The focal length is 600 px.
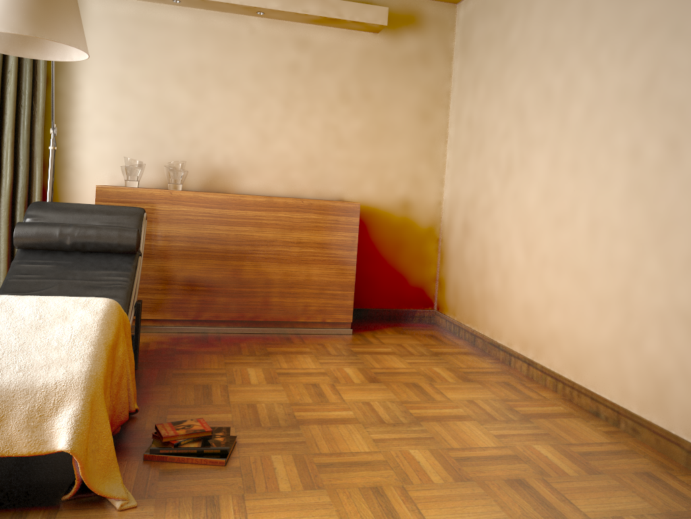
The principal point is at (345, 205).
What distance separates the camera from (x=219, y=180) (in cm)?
423

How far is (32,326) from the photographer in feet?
6.15

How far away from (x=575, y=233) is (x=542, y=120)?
722mm

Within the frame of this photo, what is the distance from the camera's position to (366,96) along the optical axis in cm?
447

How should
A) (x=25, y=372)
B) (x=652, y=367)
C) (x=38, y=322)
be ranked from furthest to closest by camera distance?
(x=652, y=367) → (x=38, y=322) → (x=25, y=372)

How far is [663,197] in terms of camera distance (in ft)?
8.09

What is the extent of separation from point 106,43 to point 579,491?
3744 mm

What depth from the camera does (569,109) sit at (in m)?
3.13

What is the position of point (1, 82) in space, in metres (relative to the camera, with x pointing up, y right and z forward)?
(0.74, -2.06, 3.57)

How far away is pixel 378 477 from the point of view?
2.01 m

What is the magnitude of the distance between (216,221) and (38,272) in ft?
3.91

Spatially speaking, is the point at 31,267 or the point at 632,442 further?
the point at 31,267

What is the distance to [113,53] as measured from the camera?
159 inches

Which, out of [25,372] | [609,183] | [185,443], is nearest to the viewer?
[25,372]

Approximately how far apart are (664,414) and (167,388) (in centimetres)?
213

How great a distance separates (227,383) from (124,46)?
8.04ft

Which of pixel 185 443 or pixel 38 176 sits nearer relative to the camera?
pixel 185 443

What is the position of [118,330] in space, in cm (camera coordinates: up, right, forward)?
(-43, -79, 207)

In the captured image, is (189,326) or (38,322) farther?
(189,326)

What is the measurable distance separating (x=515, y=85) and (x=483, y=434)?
84.3 inches

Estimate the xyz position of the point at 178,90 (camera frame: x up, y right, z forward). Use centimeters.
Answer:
(80, -116, 414)

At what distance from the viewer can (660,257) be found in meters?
2.46

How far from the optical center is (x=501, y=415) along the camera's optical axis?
8.83ft
